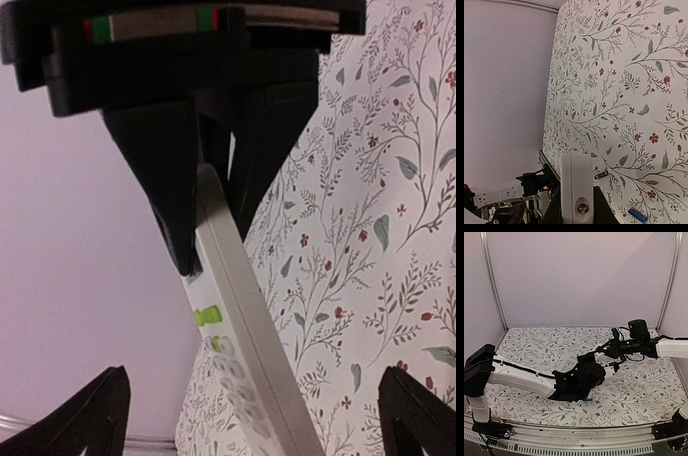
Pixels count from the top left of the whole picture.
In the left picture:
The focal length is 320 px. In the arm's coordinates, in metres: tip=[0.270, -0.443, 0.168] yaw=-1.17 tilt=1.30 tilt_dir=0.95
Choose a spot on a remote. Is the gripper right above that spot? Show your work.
Remote: pixel (242, 323)
Going straight down, the gripper lands at: (265, 391)
Gap right in the image ≈ 0.001 m
Gap up in the image ≈ 0.021 m
Image right, in the arm's axes = (cos(yaw), sin(yaw)) = (cos(-1.17), sin(-1.17)) = (0.390, -0.921)
Image up, in the arm's axes = (-sin(yaw), cos(yaw)) = (0.921, 0.390)
Move = gap right × image right + gap up × image up = 0.001 × (0.390, -0.921) + 0.021 × (0.921, 0.390) = (0.020, 0.007) m
Goal = tip + move = (0.270, -0.443) + (0.020, 0.007) = (0.290, -0.436) m
Length of the move = √(0.020² + 0.007²) = 0.021 m
Lined up (within 0.02 m)? 0.021 ≥ 0.02, so no
